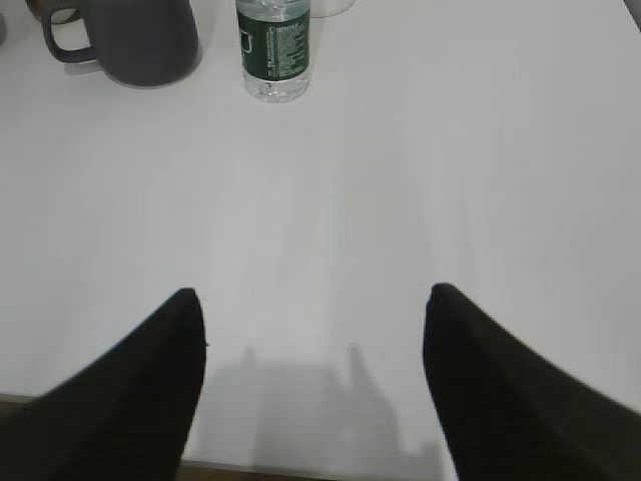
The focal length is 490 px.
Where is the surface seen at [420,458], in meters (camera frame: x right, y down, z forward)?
(0.051, 0.123, 0.257)

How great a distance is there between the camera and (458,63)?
44.5cm

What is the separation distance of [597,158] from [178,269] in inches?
12.58

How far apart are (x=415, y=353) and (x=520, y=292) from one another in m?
0.082

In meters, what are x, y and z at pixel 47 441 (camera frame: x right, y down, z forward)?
(-0.036, 0.028, 0.064)

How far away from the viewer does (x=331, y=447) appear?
0.259 m

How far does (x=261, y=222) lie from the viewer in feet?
1.113

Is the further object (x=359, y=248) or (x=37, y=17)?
(x=37, y=17)

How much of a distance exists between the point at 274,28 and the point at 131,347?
0.316 meters

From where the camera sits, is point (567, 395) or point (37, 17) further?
point (37, 17)

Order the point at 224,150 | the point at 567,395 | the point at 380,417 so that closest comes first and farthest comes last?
the point at 567,395 → the point at 380,417 → the point at 224,150

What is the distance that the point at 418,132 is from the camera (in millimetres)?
393

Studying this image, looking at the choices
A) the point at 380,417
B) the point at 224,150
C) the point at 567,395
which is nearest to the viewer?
the point at 567,395

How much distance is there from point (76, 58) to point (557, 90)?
1.324ft

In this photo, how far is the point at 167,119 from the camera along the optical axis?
395 millimetres

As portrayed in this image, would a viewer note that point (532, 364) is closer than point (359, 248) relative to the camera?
Yes

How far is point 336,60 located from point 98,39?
19.7 cm

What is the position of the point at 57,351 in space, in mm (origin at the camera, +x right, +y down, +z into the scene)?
(-152, 74, 285)

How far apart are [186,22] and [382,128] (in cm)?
18.3

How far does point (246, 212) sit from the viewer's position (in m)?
0.344

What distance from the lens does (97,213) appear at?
341mm

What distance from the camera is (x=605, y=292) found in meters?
0.315

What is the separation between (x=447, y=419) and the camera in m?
0.103
